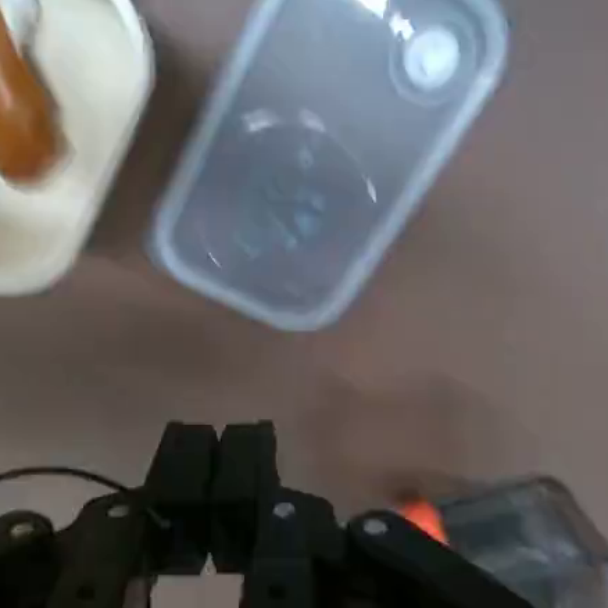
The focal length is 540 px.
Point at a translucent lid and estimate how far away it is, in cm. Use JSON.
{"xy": [358, 74], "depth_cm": 25.2}
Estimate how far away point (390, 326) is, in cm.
31.2
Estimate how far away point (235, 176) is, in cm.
27.3
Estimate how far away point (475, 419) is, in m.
0.342
